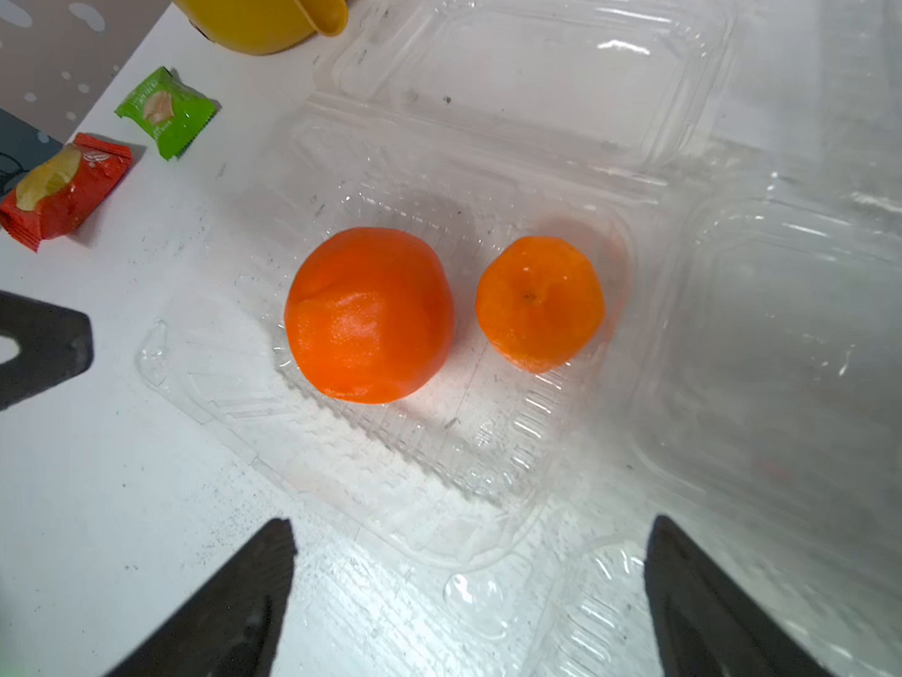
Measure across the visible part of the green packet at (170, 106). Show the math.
Real span ≈ 4.6 cm
Edges: (147, 133), (187, 87)
Span in pixels = √((187 − 147)² + (133 − 87)²) = 61 px
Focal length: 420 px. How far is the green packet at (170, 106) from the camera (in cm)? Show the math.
Distance from the camera = focal length × real span / span in pixels = 420 × 4.6 / 61 = 31.7 cm
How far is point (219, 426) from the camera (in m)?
0.254
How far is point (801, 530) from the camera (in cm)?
17.0
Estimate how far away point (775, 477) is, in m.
0.177
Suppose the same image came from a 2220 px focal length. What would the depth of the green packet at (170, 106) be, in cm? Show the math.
Distance from the camera = focal length × real span / span in pixels = 2220 × 4.6 / 61 = 167.4 cm
